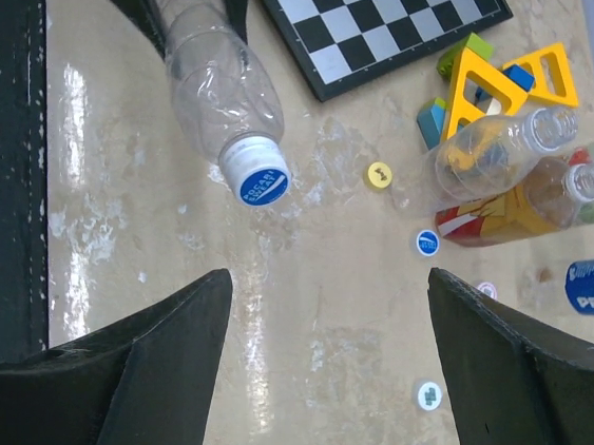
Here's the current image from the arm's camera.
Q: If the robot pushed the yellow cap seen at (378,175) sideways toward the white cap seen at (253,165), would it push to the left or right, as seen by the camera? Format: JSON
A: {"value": "left"}
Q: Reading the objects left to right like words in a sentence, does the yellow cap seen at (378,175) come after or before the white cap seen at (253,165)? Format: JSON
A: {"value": "after"}
